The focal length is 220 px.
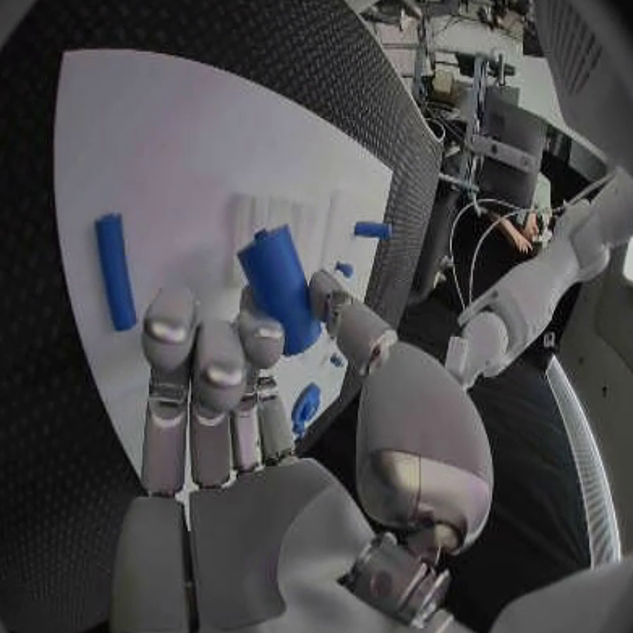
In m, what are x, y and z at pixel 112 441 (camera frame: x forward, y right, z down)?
(0.111, -0.158, 0.076)

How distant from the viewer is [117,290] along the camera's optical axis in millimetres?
80

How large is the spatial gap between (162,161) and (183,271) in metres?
0.058

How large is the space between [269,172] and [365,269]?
0.768 feet

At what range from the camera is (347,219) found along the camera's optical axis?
0.846 feet

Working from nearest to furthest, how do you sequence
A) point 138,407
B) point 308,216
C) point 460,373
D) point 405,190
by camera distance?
point 138,407
point 308,216
point 460,373
point 405,190

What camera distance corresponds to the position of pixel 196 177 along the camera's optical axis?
112 mm

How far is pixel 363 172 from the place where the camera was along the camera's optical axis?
25.3 cm

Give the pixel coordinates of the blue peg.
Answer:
[114,269]

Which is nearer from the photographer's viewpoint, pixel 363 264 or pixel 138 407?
pixel 138 407

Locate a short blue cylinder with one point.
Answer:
(279, 285)

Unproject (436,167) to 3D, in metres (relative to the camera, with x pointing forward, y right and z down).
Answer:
(0.545, 0.358, -0.355)

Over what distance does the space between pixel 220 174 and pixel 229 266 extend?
54 millimetres

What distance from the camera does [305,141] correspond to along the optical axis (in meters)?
0.169

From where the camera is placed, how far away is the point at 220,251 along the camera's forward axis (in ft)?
0.474

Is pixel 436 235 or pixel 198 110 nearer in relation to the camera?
pixel 198 110

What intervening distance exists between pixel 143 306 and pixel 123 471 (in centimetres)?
13.2

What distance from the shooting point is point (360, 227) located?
0.868ft

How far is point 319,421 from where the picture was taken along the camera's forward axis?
45.6 cm
